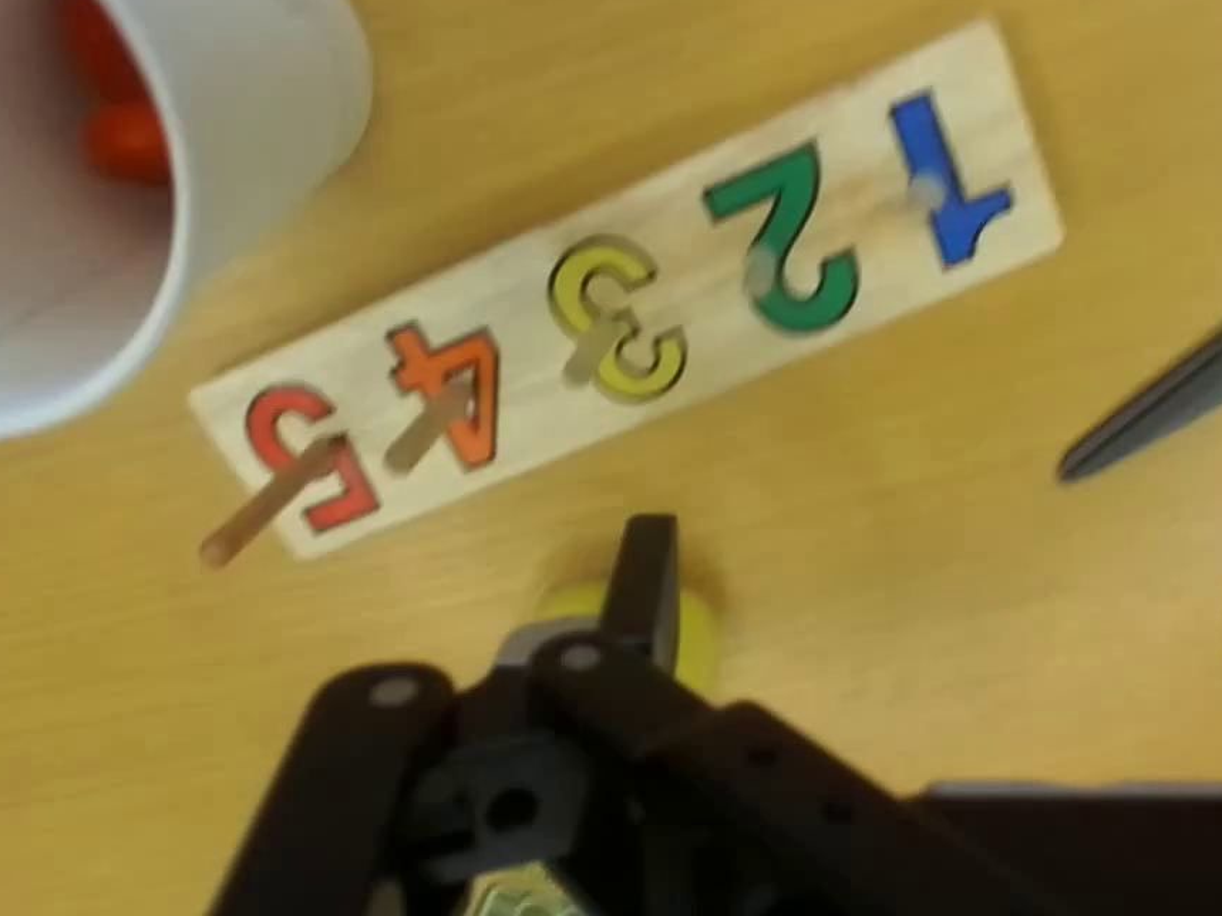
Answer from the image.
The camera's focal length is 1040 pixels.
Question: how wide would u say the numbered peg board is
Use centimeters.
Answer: roughly 5.4 cm

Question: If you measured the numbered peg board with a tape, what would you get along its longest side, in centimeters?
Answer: It's about 21.8 cm long.

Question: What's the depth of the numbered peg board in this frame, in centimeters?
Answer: Its depth is about 24.9 cm.

